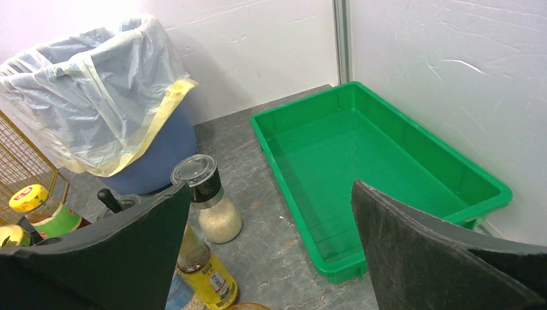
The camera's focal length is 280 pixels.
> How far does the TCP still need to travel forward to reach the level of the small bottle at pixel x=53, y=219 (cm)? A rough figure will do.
6 centimeters.
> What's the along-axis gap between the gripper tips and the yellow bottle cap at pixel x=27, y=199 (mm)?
70 millimeters.
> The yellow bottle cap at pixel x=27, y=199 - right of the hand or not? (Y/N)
N.
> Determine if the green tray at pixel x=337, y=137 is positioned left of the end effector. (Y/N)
N.
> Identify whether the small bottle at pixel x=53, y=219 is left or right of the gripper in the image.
Left.
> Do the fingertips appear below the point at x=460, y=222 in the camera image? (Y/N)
N.
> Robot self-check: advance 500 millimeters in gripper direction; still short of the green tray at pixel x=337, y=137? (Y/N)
N.
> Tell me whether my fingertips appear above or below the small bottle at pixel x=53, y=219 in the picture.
Above.
